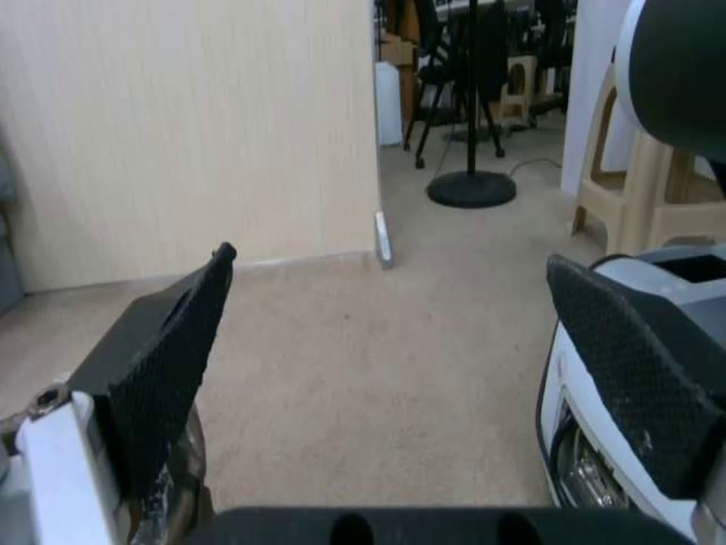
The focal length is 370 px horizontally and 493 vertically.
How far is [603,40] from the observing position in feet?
4.223

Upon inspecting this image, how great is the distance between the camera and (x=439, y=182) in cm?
169.7

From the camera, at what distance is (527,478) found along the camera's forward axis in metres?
0.542

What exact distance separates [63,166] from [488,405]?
4.213 feet

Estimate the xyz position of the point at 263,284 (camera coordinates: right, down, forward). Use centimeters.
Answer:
(-30.7, 2.7, 111.9)

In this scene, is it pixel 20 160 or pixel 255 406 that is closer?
pixel 255 406

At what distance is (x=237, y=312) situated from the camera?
3.298 ft

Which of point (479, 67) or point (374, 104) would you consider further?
point (479, 67)

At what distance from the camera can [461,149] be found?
2.354 metres

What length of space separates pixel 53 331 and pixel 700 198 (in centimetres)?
189.3

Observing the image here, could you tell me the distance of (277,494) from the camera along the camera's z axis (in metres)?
0.568

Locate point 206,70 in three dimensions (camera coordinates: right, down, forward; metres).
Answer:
(-0.458, -0.441, 1.061)

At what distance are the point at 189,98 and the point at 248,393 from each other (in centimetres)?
71.2

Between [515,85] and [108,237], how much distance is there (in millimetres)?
3069

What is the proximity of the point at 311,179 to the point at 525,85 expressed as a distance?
2.531m

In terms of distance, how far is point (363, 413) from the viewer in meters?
0.681

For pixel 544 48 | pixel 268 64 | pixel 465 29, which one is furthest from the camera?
pixel 544 48

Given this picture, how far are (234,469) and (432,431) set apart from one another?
1.112 ft

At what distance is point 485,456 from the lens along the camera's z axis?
22.86 inches

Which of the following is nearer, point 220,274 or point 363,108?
point 220,274

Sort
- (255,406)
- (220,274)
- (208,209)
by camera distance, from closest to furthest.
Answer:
(220,274)
(255,406)
(208,209)

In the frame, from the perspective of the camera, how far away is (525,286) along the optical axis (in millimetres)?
1000

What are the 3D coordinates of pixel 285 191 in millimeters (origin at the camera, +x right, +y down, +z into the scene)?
(-251, -194, 1171)
